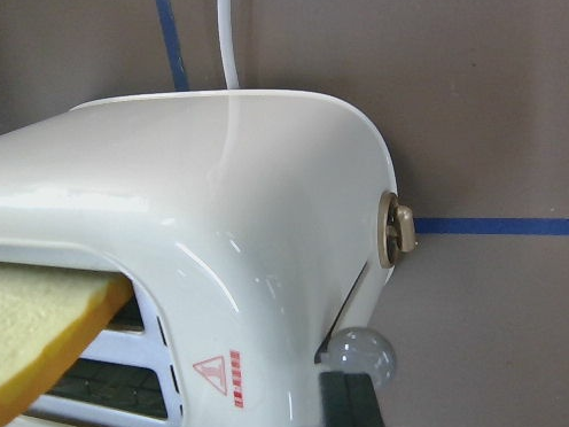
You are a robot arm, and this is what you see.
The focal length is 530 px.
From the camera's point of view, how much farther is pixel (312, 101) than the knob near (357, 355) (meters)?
0.082
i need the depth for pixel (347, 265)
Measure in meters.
0.216
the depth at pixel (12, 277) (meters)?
0.210
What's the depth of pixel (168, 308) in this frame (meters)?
0.177
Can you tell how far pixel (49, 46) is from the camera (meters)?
0.354
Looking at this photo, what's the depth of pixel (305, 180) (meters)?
0.203
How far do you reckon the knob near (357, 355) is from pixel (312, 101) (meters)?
0.132
